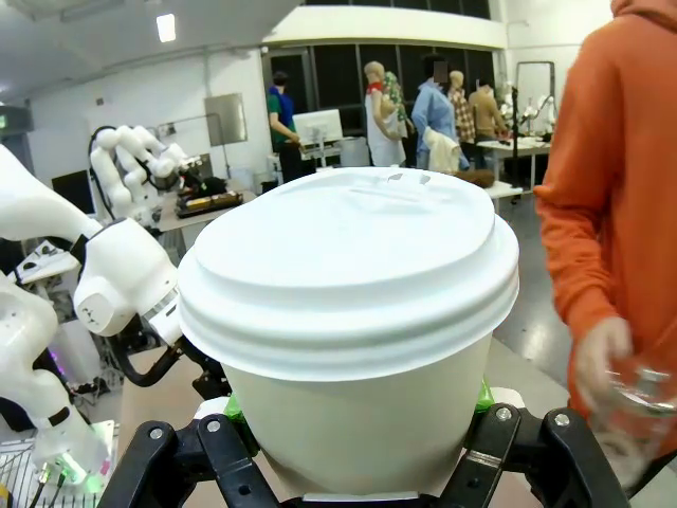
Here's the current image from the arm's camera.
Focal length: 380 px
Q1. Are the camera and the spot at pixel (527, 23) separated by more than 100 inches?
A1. Yep.

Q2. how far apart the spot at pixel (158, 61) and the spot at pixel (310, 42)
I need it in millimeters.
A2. 2435

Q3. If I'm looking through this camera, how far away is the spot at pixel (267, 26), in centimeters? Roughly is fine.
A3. 440

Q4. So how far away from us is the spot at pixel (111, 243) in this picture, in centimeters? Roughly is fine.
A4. 45

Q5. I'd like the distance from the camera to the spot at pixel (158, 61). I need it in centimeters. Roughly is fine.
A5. 486

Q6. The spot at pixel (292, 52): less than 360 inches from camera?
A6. Yep.

